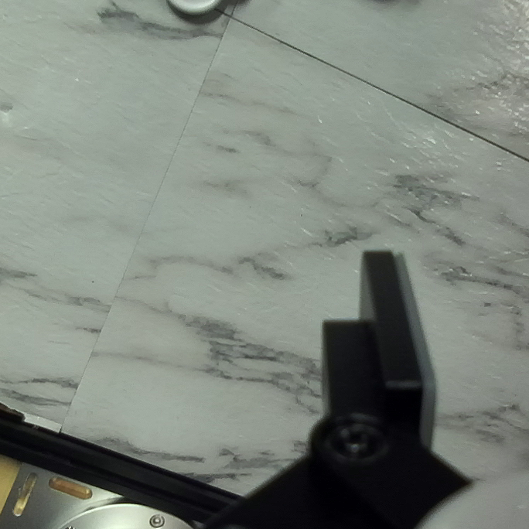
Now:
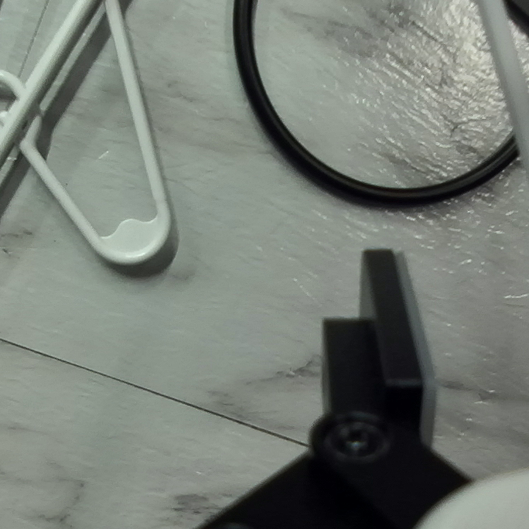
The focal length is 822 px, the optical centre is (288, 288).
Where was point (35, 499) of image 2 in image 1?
[295, 168]
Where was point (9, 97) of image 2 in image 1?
out of view
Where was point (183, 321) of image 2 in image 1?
[412, 36]
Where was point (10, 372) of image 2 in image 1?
[284, 66]
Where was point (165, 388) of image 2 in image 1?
[394, 89]
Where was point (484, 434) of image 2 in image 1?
out of view
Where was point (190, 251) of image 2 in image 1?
out of view
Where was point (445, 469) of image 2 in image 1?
on the gripper
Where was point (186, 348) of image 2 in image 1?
[412, 58]
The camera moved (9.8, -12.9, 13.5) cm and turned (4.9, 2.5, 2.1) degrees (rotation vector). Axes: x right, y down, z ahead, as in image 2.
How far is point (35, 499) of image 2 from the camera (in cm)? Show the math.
In image 1: (295, 168)
Lens distortion: small
With the camera's turn undone = (295, 168) rotated by (-4.9, -2.5, -2.1) degrees = (256, 240)
Shift in y = 240 - 499 = -259 px
Pixels from centre = 240 - 288 = -48 px
Depth = (focal length × move down - pixels from centre × move ahead) / shift = (822 × (-12.9) - (-48) × 13.5) / (-259) = (-10603.8 - (-648)) / (-259) = -9955.8 / (-259) = 38.4 cm
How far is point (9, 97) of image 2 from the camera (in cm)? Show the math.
In image 1: out of view, so can't triangulate
Depth by eye ≈ 36.0 cm
